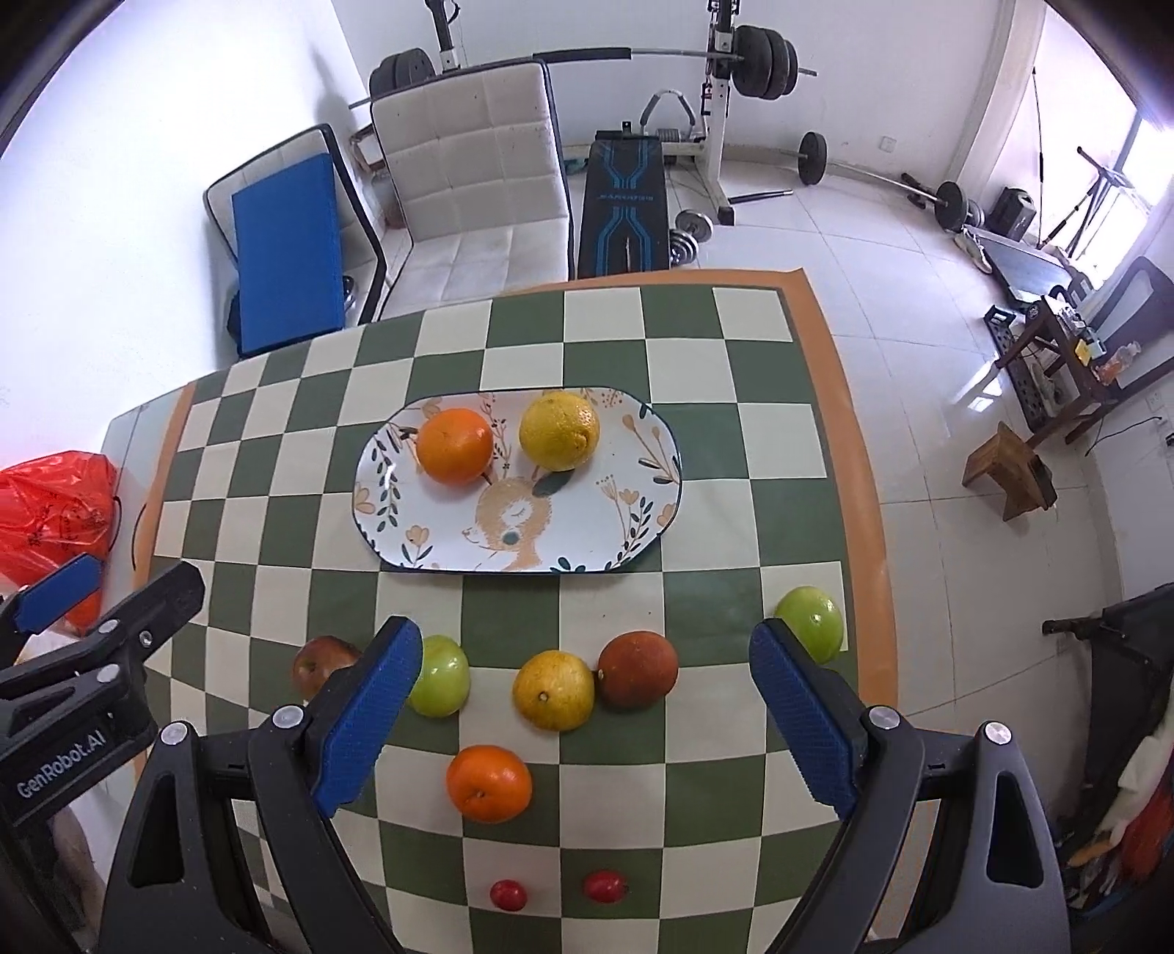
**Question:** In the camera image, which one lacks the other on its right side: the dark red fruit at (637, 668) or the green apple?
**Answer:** the dark red fruit

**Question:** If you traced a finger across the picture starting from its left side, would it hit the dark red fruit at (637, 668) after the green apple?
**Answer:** yes

